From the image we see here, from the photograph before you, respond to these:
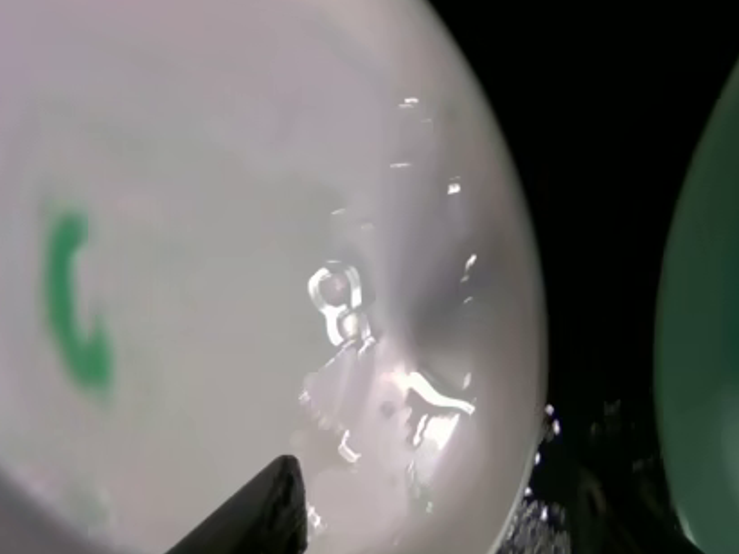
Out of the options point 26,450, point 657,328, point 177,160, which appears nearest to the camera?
point 657,328

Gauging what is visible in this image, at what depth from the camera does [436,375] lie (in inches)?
4.63

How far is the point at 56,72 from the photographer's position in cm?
12.8

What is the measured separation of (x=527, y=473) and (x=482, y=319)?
0.115 feet

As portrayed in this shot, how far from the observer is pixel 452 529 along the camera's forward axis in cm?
12.5

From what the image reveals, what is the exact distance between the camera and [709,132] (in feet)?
0.29

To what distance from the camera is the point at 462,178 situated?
0.343 feet

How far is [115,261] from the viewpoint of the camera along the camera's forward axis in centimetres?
13.7

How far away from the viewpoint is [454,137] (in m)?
0.10

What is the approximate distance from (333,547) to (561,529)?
0.05 m

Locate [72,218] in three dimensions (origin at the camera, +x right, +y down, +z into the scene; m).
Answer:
(-0.066, -0.013, 0.138)

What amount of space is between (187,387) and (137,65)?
0.07 m

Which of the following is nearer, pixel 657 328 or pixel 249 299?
pixel 657 328

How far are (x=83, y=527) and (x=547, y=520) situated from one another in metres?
0.13

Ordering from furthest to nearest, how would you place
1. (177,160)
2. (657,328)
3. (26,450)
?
(26,450), (177,160), (657,328)

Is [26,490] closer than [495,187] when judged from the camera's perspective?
No

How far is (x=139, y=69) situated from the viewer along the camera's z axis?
0.12 metres

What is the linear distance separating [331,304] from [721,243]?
0.07 meters

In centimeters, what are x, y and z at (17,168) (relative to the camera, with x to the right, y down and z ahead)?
(-7.9, -2.4, 13.9)

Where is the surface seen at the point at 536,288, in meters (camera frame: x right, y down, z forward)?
(0.031, 0.002, 0.106)

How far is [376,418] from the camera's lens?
125 millimetres

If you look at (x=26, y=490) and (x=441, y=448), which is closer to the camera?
(x=441, y=448)

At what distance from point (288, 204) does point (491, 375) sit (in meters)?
0.05
